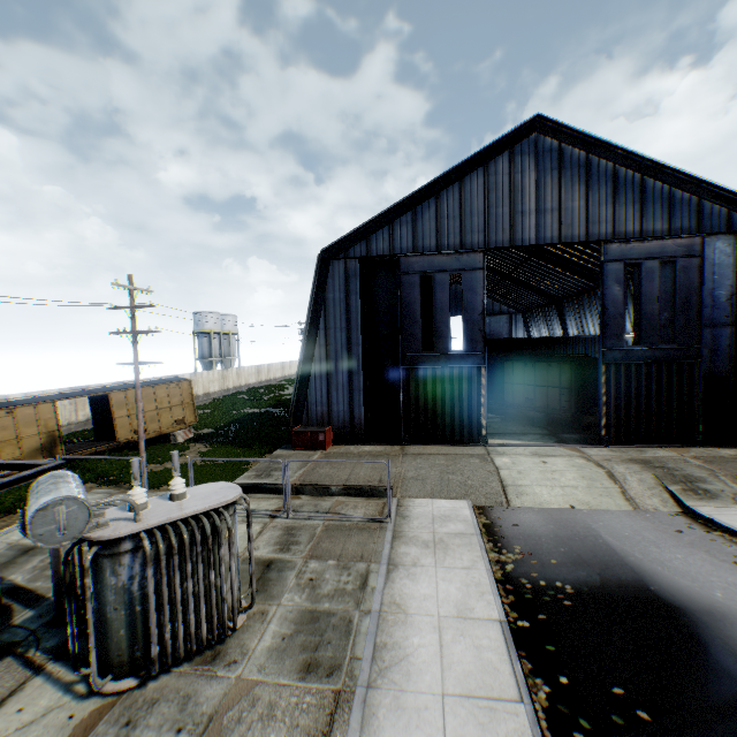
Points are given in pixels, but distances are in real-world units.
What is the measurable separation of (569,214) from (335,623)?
67.3 feet

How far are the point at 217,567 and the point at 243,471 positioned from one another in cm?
1120

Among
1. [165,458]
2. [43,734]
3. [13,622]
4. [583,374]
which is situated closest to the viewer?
[43,734]

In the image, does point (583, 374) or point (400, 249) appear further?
point (583, 374)

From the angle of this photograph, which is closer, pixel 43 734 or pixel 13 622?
pixel 43 734

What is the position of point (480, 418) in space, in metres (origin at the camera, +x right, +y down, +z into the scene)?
(6.10, 2.72, 20.03)

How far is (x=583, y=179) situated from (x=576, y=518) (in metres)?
16.4

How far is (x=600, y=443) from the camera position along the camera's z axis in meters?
19.2

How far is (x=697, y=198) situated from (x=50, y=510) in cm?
2654

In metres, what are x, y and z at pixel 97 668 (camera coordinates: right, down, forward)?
(-4.66, 5.15, 6.33)

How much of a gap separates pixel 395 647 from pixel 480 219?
1896cm

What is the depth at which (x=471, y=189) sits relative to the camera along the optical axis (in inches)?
769

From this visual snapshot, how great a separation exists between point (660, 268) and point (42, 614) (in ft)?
87.4

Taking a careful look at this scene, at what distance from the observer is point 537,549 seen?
11.1 m

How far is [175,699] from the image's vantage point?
21.3 ft

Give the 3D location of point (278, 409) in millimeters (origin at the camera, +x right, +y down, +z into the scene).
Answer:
(-9483, 4288, 38656)

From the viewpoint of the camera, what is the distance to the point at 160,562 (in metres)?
6.55

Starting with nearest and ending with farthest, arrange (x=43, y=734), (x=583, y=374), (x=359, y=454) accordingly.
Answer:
(x=43, y=734), (x=359, y=454), (x=583, y=374)

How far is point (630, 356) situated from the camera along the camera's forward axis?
61.5ft

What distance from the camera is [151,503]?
768 cm

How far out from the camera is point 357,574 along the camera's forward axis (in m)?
9.90

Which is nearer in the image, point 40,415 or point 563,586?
point 563,586

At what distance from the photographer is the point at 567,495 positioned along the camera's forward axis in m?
14.4
